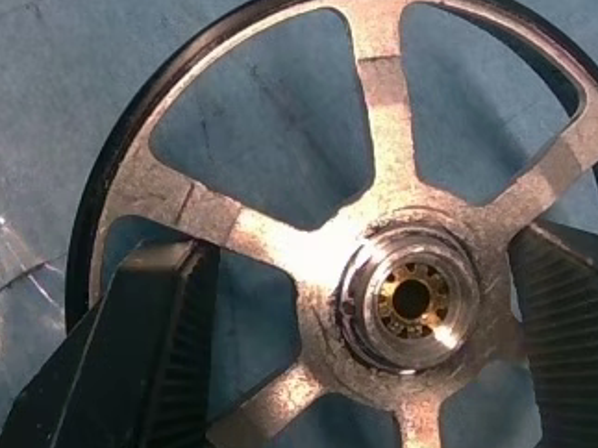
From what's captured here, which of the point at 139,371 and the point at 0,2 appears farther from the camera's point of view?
the point at 0,2

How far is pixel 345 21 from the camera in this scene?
95mm

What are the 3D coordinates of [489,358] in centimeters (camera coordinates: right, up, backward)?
(2.6, -1.8, -10.1)

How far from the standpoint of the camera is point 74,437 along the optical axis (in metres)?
0.065

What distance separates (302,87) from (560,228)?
5.3 centimetres

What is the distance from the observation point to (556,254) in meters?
0.087

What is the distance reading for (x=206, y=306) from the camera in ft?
0.298

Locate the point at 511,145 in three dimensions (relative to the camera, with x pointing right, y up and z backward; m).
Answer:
(0.041, 0.015, -0.142)

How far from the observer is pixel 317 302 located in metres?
0.095

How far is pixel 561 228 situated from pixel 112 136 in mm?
60

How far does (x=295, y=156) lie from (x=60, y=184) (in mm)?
39

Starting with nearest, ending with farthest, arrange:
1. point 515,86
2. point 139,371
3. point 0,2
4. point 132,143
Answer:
1. point 139,371
2. point 132,143
3. point 0,2
4. point 515,86

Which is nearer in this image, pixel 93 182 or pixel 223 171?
pixel 93 182

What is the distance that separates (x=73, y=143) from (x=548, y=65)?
0.073 m

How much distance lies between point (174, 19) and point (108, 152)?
0.039 m

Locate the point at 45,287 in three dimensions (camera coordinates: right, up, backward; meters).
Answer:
(-0.038, -0.010, -0.111)

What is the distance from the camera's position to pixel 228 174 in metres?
0.121

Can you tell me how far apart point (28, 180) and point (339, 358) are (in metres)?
0.055

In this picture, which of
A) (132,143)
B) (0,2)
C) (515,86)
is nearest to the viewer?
(132,143)

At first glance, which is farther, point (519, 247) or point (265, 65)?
point (265, 65)

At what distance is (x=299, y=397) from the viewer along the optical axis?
0.098 m

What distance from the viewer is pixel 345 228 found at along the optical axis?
0.094 metres

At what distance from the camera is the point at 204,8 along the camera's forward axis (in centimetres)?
12.5
